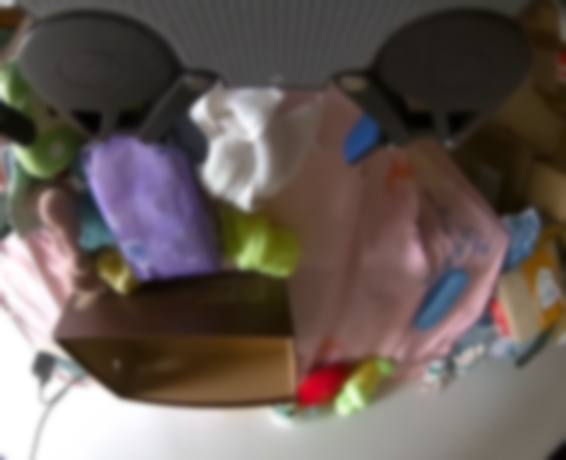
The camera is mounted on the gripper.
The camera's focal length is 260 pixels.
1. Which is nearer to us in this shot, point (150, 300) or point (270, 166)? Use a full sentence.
Weighing point (150, 300) against point (270, 166) for camera distance, the nearer is point (270, 166).
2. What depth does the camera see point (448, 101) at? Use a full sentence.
Relative to the camera, point (448, 101) sits at a depth of 5.7 cm.
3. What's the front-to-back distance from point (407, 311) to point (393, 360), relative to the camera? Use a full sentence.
The additional distance from the camera to point (393, 360), beyond point (407, 311), is 9.0 cm.
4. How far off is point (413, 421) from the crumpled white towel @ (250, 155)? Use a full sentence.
A string stretched from the crumpled white towel @ (250, 155) to point (413, 421) would measure 77.0 cm.
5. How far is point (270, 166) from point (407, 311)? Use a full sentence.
A string stretched from point (270, 166) to point (407, 311) would measure 39.5 cm.
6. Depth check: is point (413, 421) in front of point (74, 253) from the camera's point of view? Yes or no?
no
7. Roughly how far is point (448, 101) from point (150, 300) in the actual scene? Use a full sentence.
The real-world distance between point (448, 101) and point (150, 300) is approximately 31.5 cm.
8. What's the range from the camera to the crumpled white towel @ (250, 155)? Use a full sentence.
The image puts the crumpled white towel @ (250, 155) at a depth of 19.7 cm.
